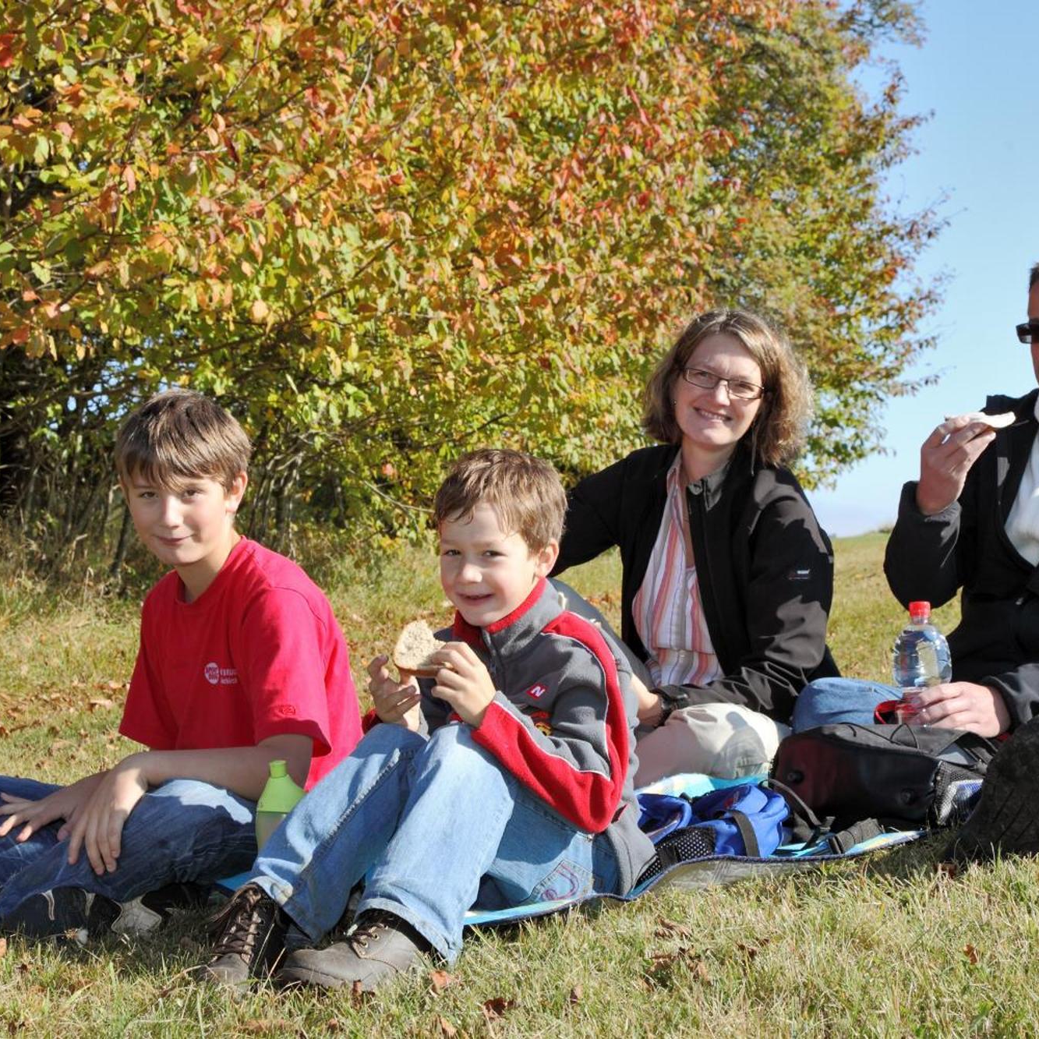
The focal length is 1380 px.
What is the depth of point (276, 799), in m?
3.51
